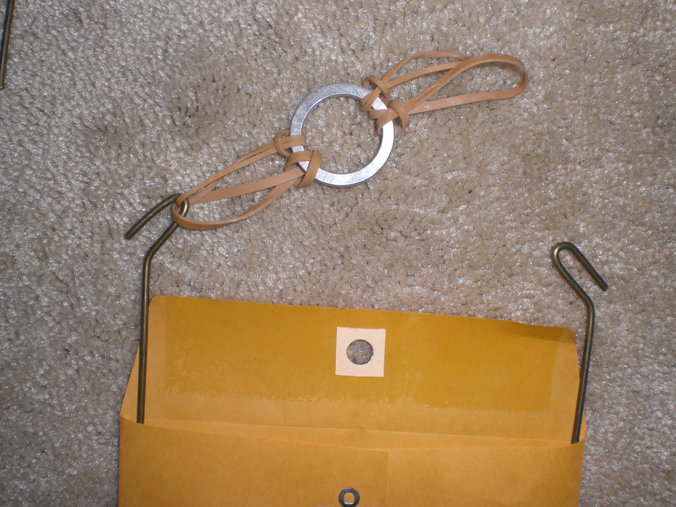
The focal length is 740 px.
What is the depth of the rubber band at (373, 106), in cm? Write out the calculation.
Edges: (182, 226), (491, 54)
True size ≈ 12.2 cm
Apparent size = √((491 - 182)² + (226 - 54)²) = 354 px
Depth = focal length × true size / apparent size = 740 × 12.2 / 354 = 25.5 cm
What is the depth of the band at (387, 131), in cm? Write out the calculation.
Edges: (183, 226), (493, 53)
True size ≈ 12.2 cm
Apparent size = √((493 - 183)² + (226 - 53)²) = 355 px
Depth = focal length × true size / apparent size = 740 × 12.2 / 355 = 25.4 cm
